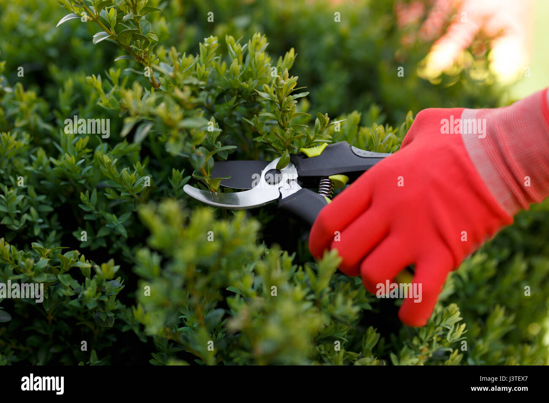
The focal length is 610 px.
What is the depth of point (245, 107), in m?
0.453
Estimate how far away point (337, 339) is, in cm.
39.7
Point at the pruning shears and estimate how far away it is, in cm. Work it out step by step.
Position in the image: (289, 179)
Opposite edges: (190, 195), (391, 154)
Apparent size = sqrt((391 - 190)^2 + (195 - 154)^2) = 205 px
Actual size ≈ 14.1 cm
Depth = focal length * actual size / apparent size = 610 * 14.1 / 205 = 42.0 cm
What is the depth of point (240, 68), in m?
0.445
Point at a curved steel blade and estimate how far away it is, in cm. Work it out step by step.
Position in the image: (251, 195)
Opposite edges: (189, 195), (296, 178)
Apparent size = sqrt((296 - 189)^2 + (195 - 178)^2) = 108 px
Actual size ≈ 7.3 cm
Depth = focal length * actual size / apparent size = 610 * 7.3 / 108 = 41.2 cm
